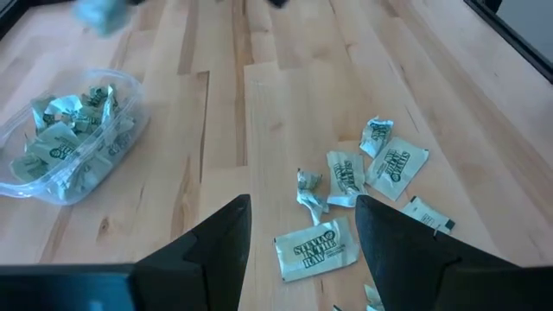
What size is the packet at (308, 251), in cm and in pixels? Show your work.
Real span ≈ 5.8 cm
Edge pixels: (279, 261), (352, 238)
Apparent span = √((352 - 279)² + (261 - 238)²) = 77 px
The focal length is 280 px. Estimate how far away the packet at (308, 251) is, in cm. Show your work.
Distance = focal length · real span / apparent span = 280 · 5.8 / 77 = 21.1 cm
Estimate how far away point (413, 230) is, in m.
0.07
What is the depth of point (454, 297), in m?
0.06
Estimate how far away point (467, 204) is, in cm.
21.8
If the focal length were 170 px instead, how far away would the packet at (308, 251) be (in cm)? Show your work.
Distance = focal length · real span / apparent span = 170 · 5.8 / 77 = 12.8 cm
